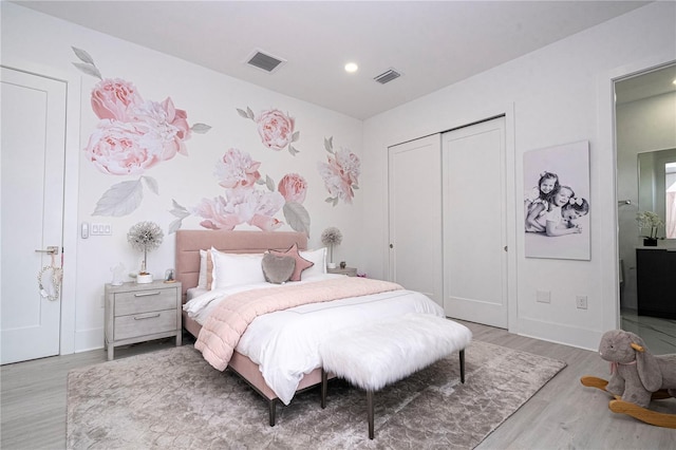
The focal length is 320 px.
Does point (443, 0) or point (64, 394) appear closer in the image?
point (64, 394)

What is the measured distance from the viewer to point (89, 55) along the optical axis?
307 cm

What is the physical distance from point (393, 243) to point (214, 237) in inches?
103

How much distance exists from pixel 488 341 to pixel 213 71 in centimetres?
429

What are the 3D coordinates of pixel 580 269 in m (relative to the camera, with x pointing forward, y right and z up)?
(3.12, 2.34, -0.43)

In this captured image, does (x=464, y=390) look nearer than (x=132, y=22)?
Yes

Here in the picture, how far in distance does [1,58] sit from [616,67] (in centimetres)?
532

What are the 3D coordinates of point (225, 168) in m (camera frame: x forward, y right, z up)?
(3.89, -1.36, 0.68)

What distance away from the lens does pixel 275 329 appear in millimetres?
1913

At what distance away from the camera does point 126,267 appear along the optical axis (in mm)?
3215

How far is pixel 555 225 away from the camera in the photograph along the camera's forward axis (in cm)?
326

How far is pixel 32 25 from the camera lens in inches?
111

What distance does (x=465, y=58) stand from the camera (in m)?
3.58

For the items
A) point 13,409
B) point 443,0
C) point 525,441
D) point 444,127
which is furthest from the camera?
point 444,127

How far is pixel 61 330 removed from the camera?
9.55 feet

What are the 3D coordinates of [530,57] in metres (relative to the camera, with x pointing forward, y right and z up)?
(3.48, 2.08, 1.80)

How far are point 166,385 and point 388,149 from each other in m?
4.13

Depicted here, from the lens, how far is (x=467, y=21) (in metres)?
2.94

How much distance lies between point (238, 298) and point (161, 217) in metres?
1.66

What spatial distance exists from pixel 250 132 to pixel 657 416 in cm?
434

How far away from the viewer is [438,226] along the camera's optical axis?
4383mm

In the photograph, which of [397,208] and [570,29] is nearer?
[570,29]

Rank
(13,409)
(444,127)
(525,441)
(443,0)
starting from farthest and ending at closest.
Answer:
(444,127) > (443,0) > (13,409) > (525,441)
